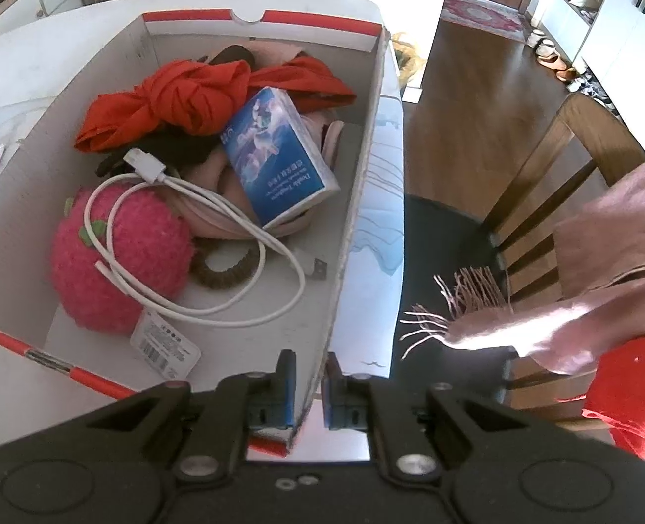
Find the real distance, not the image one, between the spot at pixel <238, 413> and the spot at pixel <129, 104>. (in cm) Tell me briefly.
Best guess: 21.6 centimeters.
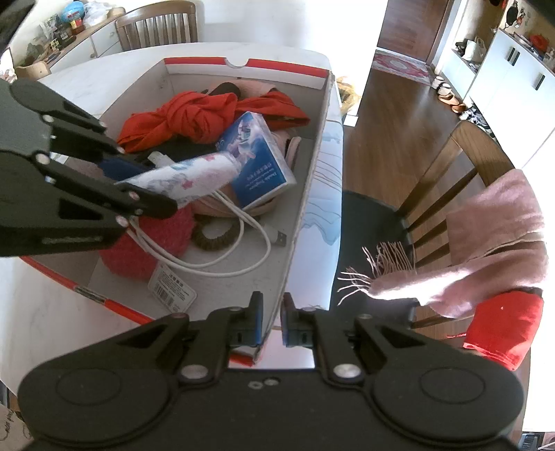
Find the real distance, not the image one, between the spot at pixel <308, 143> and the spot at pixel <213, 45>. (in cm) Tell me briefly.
Best guess: 44.9 centimeters.
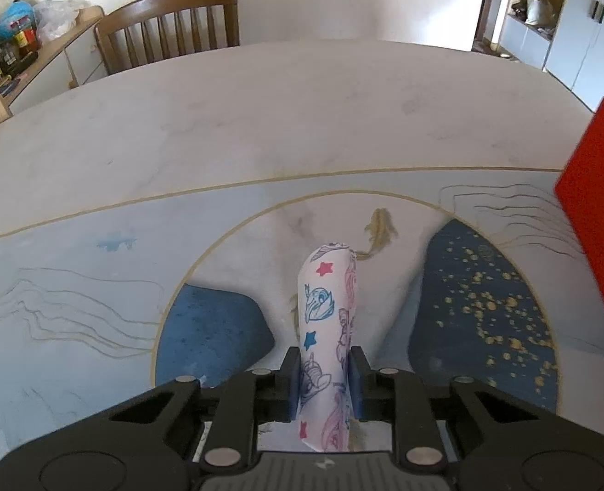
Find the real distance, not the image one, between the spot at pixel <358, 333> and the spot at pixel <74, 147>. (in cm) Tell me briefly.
Best guess: 37.1 centimeters.
